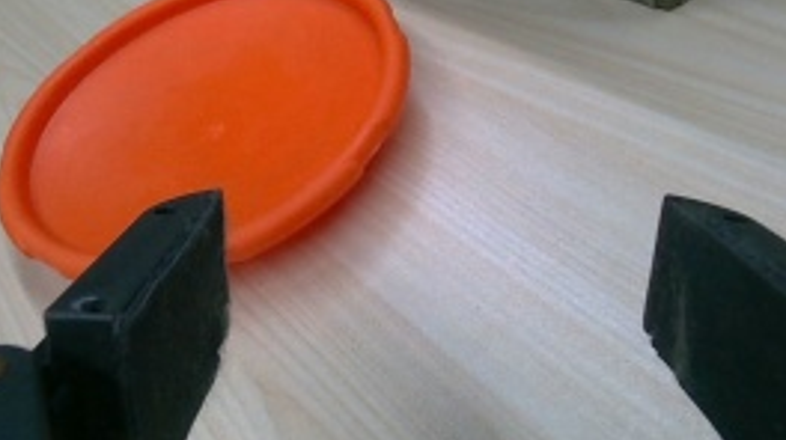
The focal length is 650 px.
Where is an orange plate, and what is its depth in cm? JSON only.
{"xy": [233, 93], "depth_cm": 24.5}
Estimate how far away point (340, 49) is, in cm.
23.8
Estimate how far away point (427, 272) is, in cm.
18.2
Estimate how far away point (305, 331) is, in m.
0.179
